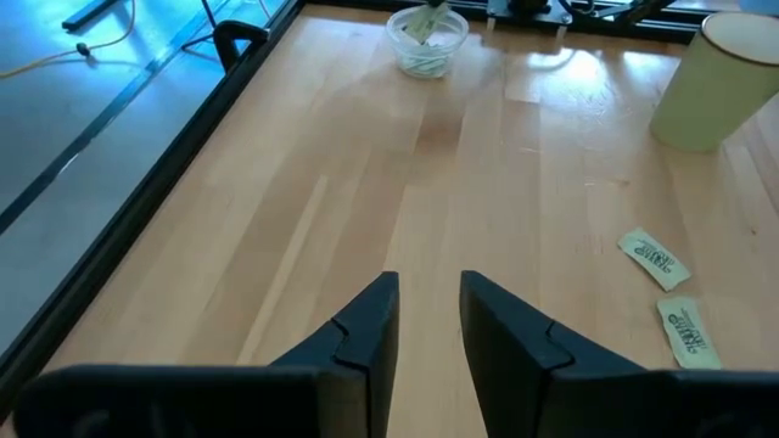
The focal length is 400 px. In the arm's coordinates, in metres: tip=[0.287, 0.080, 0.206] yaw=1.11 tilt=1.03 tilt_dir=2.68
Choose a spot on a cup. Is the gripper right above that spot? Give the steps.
Cup: at (723, 84)
Spot straight below the gripper: below the picture
Offset right in the picture ≈ 0.311 m
Offset up in the picture ≈ 0.292 m
Picture right, in the arm's axes = (cos(yaw), sin(yaw)) = (cos(1.11), sin(1.11)) = (0.445, 0.896)
Picture up, in the arm's axes = (-sin(yaw), cos(yaw)) = (-0.896, 0.445)
Move = offset right × picture right + offset up × picture up = 0.311 × (0.445, 0.896) + 0.292 × (-0.896, 0.445) = (-0.123, 0.409) m
Goal = tip + move = (0.287, 0.080) + (-0.123, 0.409) = (0.164, 0.489) m
Distance to move = √((-0.123)² + 0.409²) = 0.427 m
Lined up (within 0.02 m)? 0.427 ≥ 0.02, so no
